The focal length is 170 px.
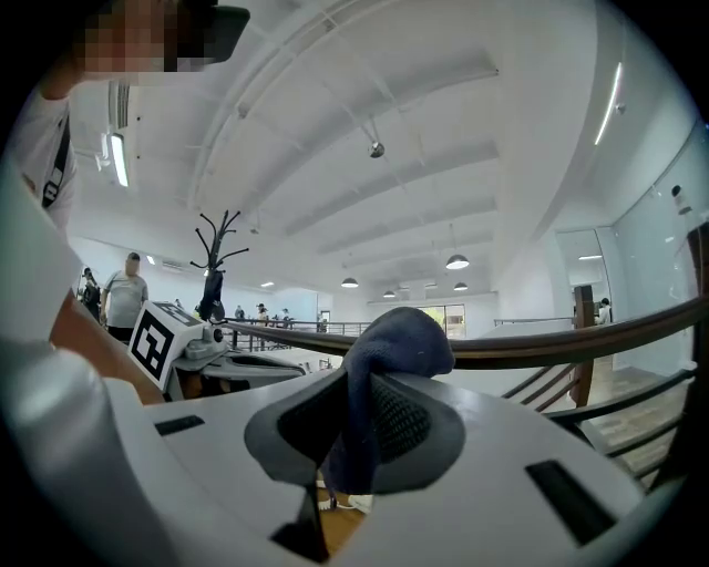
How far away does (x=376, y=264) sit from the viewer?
265.65 inches

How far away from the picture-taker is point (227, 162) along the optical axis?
245.6 centimetres

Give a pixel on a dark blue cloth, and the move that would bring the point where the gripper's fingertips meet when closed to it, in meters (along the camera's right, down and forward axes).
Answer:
(401,341), offset (0.036, -0.017, 0.001)

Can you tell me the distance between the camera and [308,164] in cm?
296.1

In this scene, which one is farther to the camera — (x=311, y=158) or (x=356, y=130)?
(x=311, y=158)

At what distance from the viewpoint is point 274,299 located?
7030mm

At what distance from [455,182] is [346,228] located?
331.0cm

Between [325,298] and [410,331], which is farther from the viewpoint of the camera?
[325,298]

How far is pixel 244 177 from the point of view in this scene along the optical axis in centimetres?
297.3

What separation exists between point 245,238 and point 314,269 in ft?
9.37

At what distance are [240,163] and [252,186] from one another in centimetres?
70.5

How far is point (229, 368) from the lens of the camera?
0.14 metres

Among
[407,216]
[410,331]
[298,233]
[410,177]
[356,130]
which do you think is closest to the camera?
[410,331]

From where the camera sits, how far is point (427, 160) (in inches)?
109.31

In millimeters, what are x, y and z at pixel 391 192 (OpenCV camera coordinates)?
(811, -2282, 3682)

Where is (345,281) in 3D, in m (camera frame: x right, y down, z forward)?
(-0.447, -0.186, 5.897)

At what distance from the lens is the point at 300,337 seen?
30.48 inches

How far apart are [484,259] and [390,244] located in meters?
3.97
